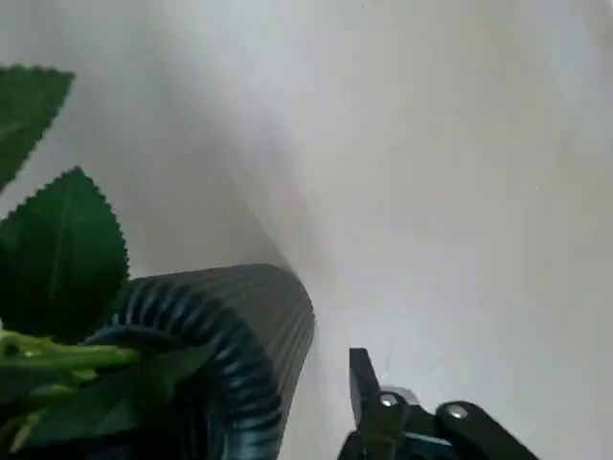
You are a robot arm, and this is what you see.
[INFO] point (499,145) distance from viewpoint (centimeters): 31.1
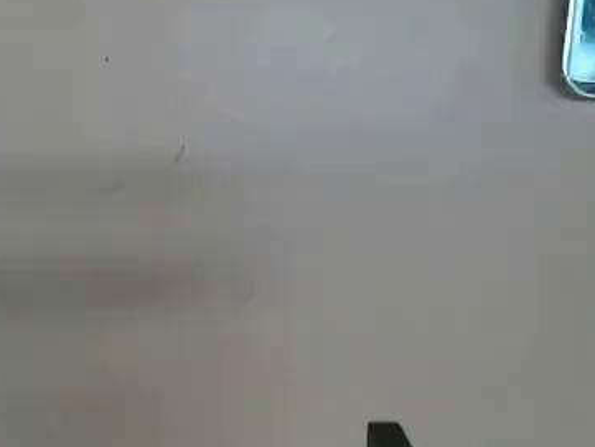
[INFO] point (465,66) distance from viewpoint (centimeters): 54.6
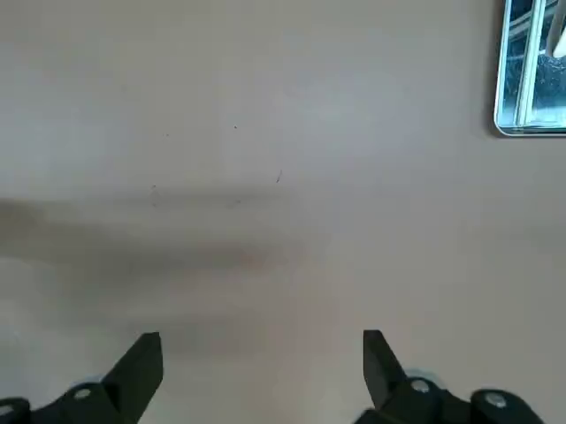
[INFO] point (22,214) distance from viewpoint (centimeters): 53.4
